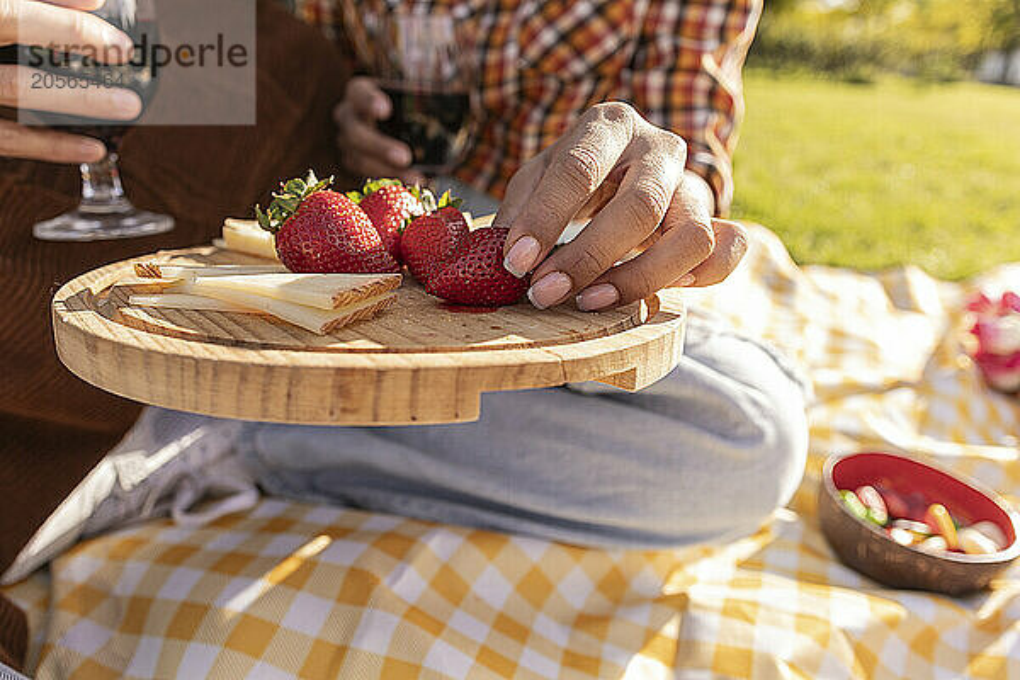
Question: Does the red fruit in container @ column 323, row 230 measure wider than 1.8 cm across? Return a boolean.
Answer: True

Question: Which is larger when measured along its greatest length, the round wooden serving board @ column 349, row 359 or the wedge of cheese @ column 289, row 308?
Answer: round wooden serving board

Question: Report the longest visible dimension of the red fruit in container @ column 323, row 230. I need it in centimeters.
Answer: 6.5

Question: Not the pixel distance, the real one: how far is the wedge of cheese @ column 289, row 308 from the round wooden serving board @ column 349, row 359 in centimeters?
Answer: 4.7

